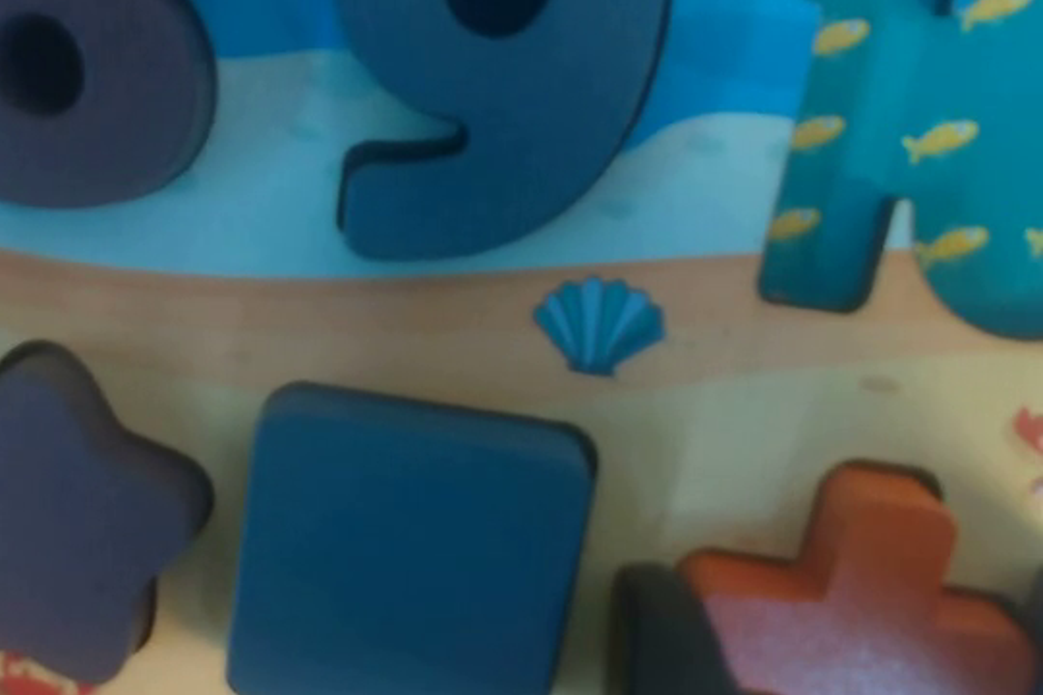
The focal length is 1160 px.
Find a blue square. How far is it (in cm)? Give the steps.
Location: (408, 562)
Edges: (242, 535), (570, 589)
Apparent size = √((570 - 242)² + (589 - 535)²) = 332 px
Real size ≈ 3.3 cm
Depth = focal length · real size / apparent size = 1160 · 3.3 / 332 = 11.5 cm
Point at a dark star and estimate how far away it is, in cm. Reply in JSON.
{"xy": [22, 514], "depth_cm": 11.5}
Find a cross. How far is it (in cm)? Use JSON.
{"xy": [860, 591], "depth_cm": 11.5}
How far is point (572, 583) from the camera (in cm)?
11.5
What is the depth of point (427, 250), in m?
0.11
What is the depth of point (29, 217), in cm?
11.2
